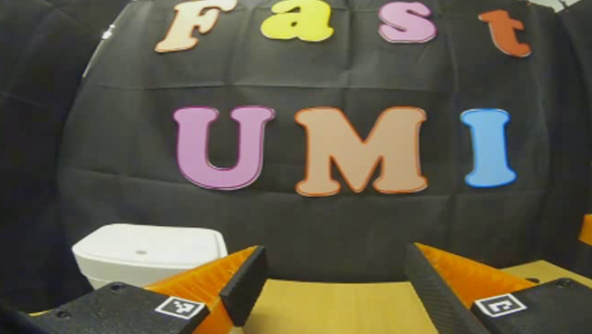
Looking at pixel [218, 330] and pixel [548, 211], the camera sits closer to pixel [218, 330].
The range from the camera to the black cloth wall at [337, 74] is 74.3 centimeters.
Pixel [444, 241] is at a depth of 66.8 centimeters.
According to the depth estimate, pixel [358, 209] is 72.3 centimeters from the camera.
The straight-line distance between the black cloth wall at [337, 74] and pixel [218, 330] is 76.0 centimeters.
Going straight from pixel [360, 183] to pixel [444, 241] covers 29.5 centimeters.
